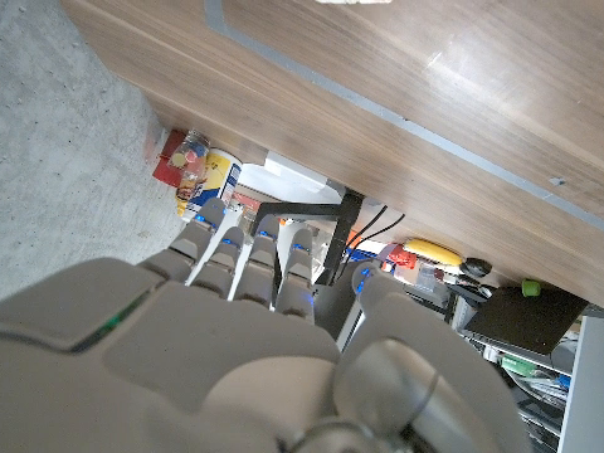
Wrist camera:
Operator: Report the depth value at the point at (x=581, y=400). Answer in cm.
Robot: 141.2 cm
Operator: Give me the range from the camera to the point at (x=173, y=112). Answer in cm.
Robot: 66.6 cm
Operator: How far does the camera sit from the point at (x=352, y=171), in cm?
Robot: 50.6 cm
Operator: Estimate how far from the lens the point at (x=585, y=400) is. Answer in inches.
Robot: 55.7 in
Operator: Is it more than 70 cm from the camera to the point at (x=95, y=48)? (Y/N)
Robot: N
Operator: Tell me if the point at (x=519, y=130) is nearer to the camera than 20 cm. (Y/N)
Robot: N
